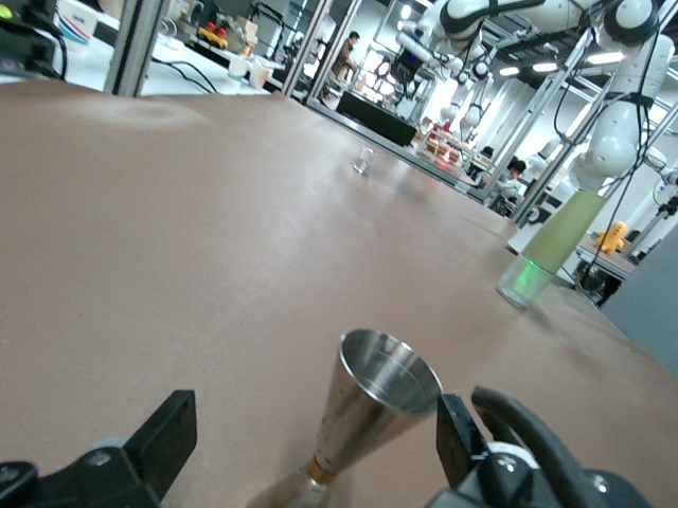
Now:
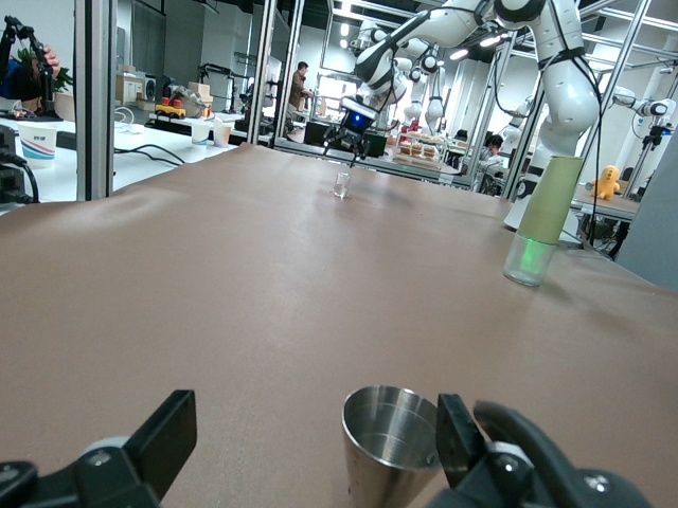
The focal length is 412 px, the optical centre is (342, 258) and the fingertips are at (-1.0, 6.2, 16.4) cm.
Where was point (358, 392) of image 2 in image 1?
[357, 332]
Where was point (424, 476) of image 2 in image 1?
[404, 421]
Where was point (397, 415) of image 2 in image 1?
[388, 366]
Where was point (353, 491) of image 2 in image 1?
[329, 421]
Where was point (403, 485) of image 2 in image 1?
[381, 424]
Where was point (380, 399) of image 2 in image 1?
[377, 346]
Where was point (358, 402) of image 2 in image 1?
[356, 341]
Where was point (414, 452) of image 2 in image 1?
[395, 403]
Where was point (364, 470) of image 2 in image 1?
[349, 399]
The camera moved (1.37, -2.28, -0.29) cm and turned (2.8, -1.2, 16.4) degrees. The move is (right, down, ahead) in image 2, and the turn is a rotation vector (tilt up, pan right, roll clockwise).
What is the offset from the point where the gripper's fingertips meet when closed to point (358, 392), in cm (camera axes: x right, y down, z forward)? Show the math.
Match in image 1: (357, 332)
Lens distortion: small
Without the rotation = (357, 332) rotated by (-2.8, 1.2, -16.4) degrees = (389, 344)
Parallax in y = 344 - 392 = -48 px
Pixels from centre = 344 - 258 = 86 px
Depth = (focal length * move down - pixels from centre * move ahead) / parallax = (412 * (-2.28) - 86 * (-0.29)) / (-48) = (-939.36 - (-24.94)) / (-48) = -914.42 / (-48) = 19.1 cm
Right of the camera = (x - centre x) * depth / focal length = (358 - 342) * 19.1 / 412 = 0.7 cm
Down from the camera = (y - centre y) * depth / focal length = (392 - 258) * 19.1 / 412 = 6.2 cm
Offset = (right, down, depth) - fingertips = (0.7, 6.2, 19.1) - (-1.0, 6.2, 16.4) = (1.7, 0.0, 2.7) cm
Between the fingers? no
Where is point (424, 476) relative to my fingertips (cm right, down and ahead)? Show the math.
Match in image 1: (404, 421)
Lens distortion: small
Without the rotation = (404, 421) rotated by (-2.8, 1.2, -16.4) degrees = (462, 419)
Parallax in y = 419 - 476 = -57 px
Pixels from centre = 419 - 258 = 161 px
Depth = (focal length * move down - pixels from centre * move ahead) / parallax = (412 * (-2.28) - 161 * (-0.29)) / (-57) = (-939.36 - (-46.69)) / (-57) = -892.67 / (-57) = 15.7 cm
Right of the camera = (x - centre x) * depth / focal length = (424 - 342) * 15.7 / 412 = 3.1 cm
Down from the camera = (y - centre y) * depth / focal length = (476 - 258) * 15.7 / 412 = 8.3 cm
Offset = (right, down, depth) - fingertips = (3.1, 8.3, 15.7) - (-1.0, 6.2, 16.4) = (4.1, 2.1, -0.7) cm
Between the fingers? no
